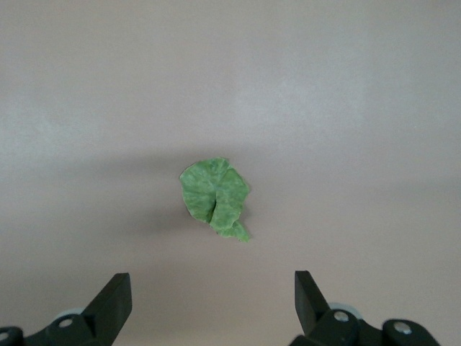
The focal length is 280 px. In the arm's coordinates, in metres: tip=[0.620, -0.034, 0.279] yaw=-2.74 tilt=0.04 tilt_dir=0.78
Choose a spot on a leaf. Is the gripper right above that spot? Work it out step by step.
Leaf: at (215, 190)
Going straight down, the gripper lands at: (231, 188)
Offset right in the picture ≈ -0.026 m
Offset up in the picture ≈ -0.004 m
Picture right, in the arm's axes = (cos(yaw), sin(yaw)) = (cos(-2.74), sin(-2.74)) = (-0.920, -0.391)
Picture up, in the arm's axes = (-sin(yaw), cos(yaw)) = (0.391, -0.920)
Move = offset right × picture right + offset up × picture up = -0.026 × (-0.920, -0.391) + (-0.004) × (0.391, -0.920) = (0.022, 0.014) m
New position = tip + move = (0.620, -0.034) + (0.022, 0.014) = (0.642, -0.020) m
Distance to move = √(0.022² + 0.014²) = 0.026 m
Lined up (within 0.02 m)? 0.026 ≥ 0.02, so no
